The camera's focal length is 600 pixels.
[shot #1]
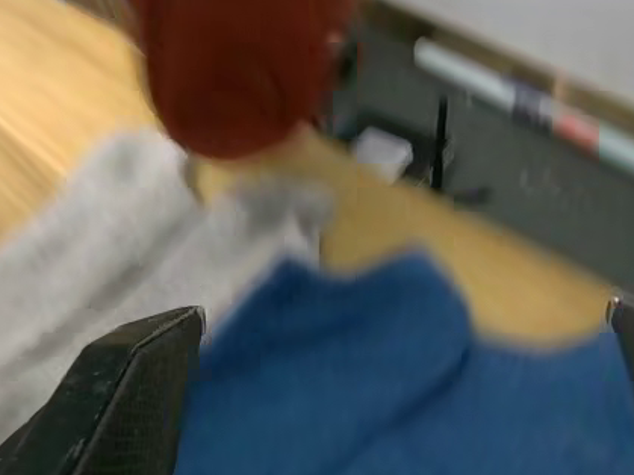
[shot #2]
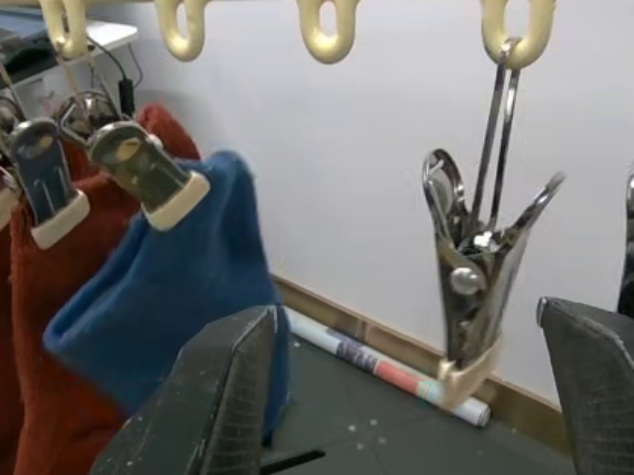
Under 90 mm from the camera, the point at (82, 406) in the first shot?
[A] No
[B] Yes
B
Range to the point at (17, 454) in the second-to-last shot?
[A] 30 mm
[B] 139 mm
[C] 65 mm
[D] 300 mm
C
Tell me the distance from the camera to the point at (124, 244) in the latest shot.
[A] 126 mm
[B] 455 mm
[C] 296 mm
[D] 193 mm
D
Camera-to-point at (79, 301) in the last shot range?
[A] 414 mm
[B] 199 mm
B
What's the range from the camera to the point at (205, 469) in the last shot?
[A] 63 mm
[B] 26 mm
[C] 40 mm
A
